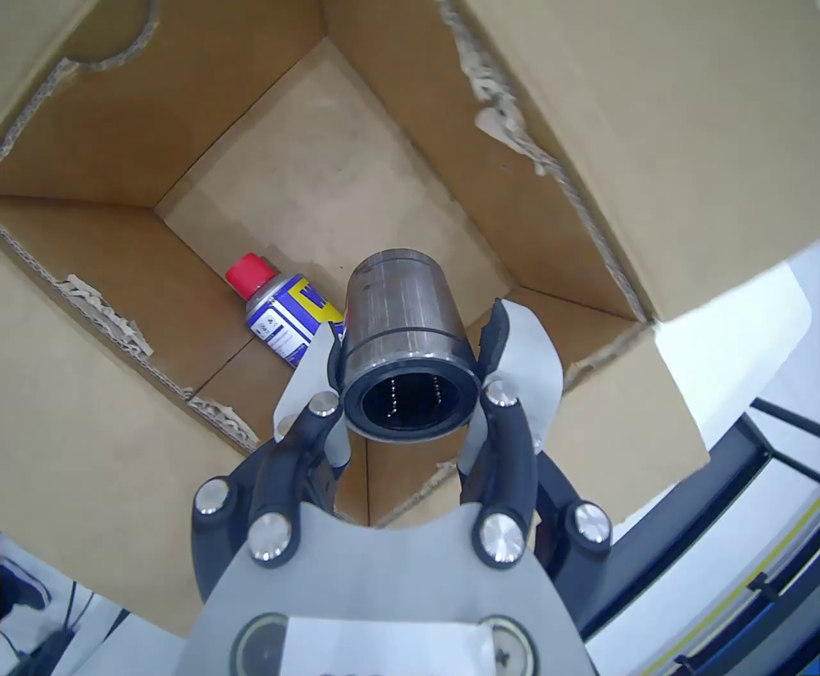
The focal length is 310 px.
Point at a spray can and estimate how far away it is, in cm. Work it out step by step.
Location: (282, 308)
Edge pixels: (251, 331), (303, 277)
Span in the image = √((303 − 251)² + (331 − 277)²) = 75 px
Physical span ≈ 6.2 cm
Depth = focal length × physical span ÷ span in the image = 310 × 6.2 ÷ 75 = 25.6 cm
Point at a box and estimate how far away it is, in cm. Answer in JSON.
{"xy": [544, 96], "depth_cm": 12.8}
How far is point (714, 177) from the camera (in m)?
0.136
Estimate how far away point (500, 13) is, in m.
0.116
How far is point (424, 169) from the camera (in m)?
0.285
